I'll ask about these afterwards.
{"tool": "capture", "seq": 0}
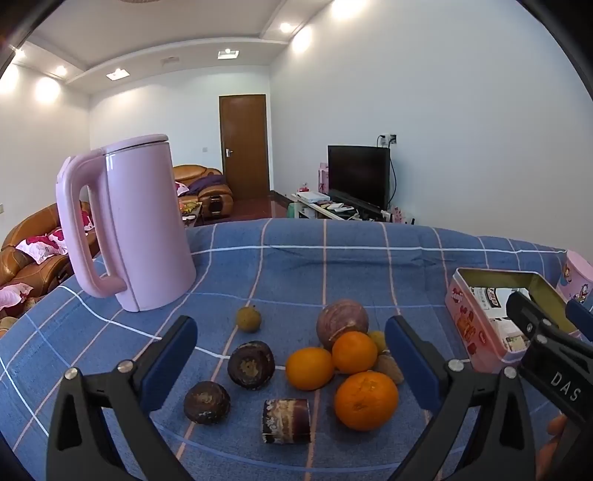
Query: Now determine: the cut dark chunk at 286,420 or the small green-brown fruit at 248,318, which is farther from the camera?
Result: small green-brown fruit
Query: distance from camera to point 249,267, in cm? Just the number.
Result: 32.5
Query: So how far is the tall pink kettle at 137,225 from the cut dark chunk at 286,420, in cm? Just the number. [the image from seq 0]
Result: 24.3
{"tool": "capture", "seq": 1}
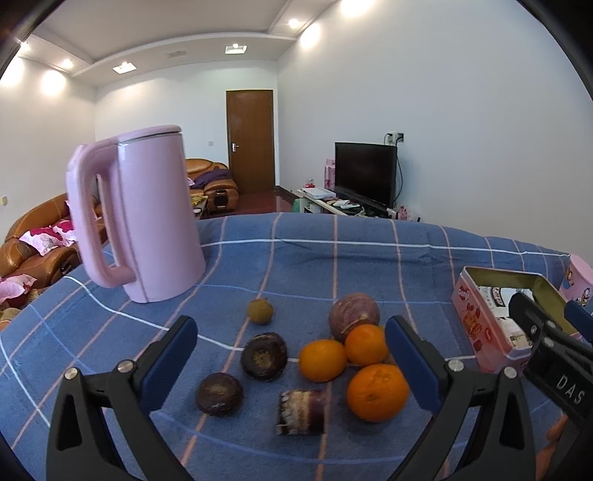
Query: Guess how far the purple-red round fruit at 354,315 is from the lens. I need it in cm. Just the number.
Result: 18.2
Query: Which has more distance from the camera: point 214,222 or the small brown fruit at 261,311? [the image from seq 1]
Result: point 214,222
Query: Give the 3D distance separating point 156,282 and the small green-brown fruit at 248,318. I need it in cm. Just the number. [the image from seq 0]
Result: 13.6
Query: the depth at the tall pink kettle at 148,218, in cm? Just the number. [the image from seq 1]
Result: 22.3
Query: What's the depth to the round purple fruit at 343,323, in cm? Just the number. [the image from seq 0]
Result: 17.8
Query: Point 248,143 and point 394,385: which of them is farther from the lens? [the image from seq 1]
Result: point 248,143
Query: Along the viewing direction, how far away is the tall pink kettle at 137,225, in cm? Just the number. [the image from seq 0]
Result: 21.8
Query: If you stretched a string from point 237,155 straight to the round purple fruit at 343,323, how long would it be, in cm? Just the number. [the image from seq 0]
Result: 425.4
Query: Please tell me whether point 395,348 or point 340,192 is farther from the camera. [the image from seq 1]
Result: point 340,192
